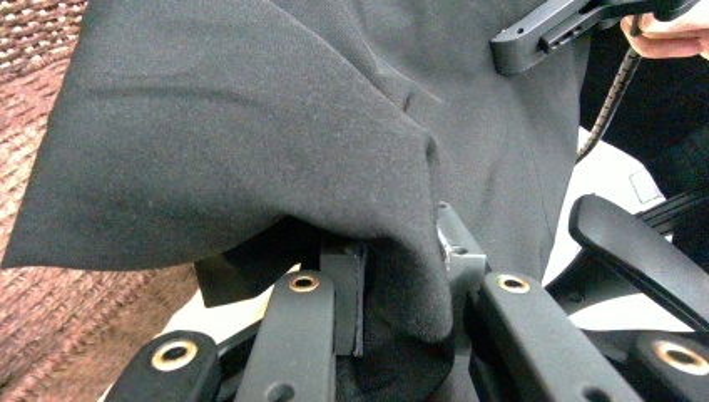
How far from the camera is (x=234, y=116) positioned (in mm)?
71

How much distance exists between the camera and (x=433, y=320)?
7.3 cm

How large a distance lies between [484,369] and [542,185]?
0.124 meters

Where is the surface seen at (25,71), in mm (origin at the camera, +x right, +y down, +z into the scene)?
(-264, -104, 289)

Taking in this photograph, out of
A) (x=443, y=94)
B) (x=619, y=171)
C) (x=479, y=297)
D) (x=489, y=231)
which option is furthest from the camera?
(x=619, y=171)

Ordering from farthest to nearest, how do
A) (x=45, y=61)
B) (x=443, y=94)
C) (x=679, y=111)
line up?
(x=679, y=111)
(x=45, y=61)
(x=443, y=94)

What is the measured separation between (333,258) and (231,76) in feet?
0.141

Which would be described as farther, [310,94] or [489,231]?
[489,231]

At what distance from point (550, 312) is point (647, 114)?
1.559m

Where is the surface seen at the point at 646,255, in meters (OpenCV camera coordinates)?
(0.376, 0.070, 0.465)

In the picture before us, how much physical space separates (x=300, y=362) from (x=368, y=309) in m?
0.035

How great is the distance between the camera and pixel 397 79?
0.146m

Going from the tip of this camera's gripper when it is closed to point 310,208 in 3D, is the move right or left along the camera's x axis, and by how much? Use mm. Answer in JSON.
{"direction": "left", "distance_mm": 18}

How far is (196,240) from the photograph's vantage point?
0.253ft

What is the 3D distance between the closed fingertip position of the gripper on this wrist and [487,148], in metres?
0.068

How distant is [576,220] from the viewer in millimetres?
470

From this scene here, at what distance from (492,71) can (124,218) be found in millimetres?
167

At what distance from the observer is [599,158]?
5.440ft

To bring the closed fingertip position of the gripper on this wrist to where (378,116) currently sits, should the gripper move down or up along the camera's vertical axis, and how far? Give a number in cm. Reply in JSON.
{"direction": "up", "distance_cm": 2.5}

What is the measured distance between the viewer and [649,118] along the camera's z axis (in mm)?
1247

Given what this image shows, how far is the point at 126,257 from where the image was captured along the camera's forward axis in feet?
0.247

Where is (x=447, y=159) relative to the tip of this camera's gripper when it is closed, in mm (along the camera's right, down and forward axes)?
(25, -23, 22)

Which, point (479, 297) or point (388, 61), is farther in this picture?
point (388, 61)

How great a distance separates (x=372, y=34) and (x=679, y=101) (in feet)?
4.733

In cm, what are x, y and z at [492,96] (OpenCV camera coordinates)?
(6.5, -5.0, 17.2)

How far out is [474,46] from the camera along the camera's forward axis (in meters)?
0.172

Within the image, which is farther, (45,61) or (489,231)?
(45,61)
